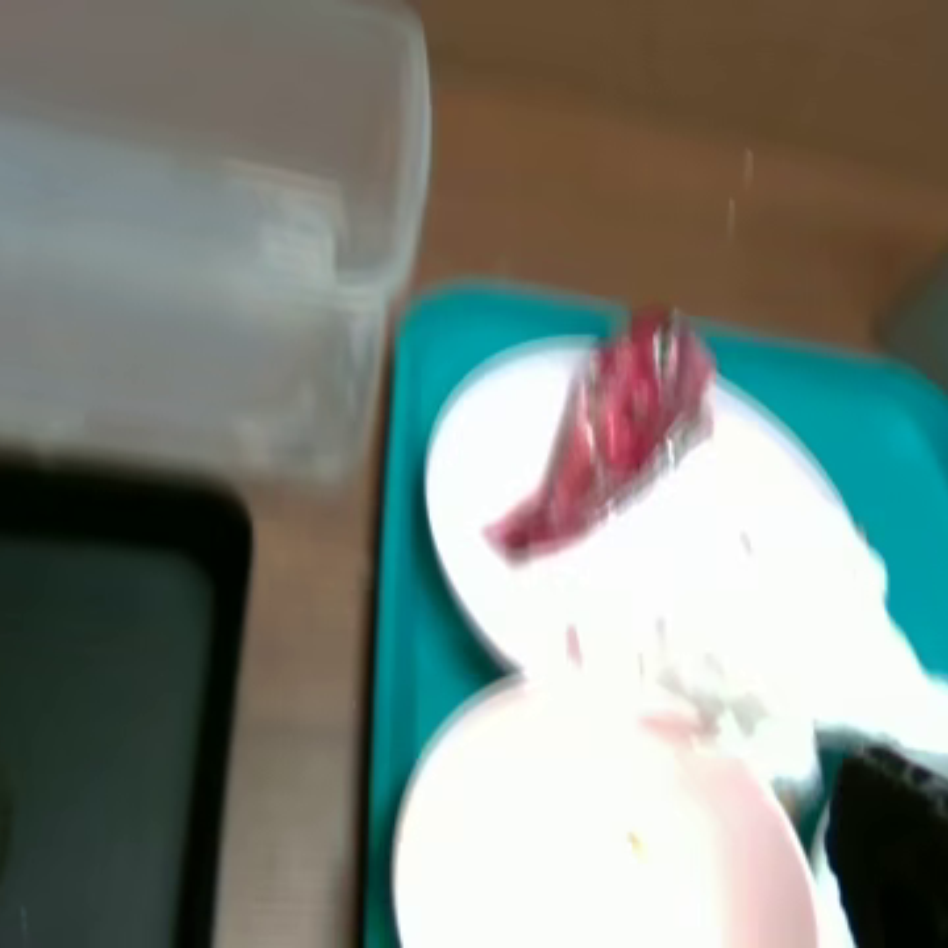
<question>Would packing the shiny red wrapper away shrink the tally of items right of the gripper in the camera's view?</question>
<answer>yes</answer>
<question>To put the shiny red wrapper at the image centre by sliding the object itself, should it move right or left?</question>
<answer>left</answer>
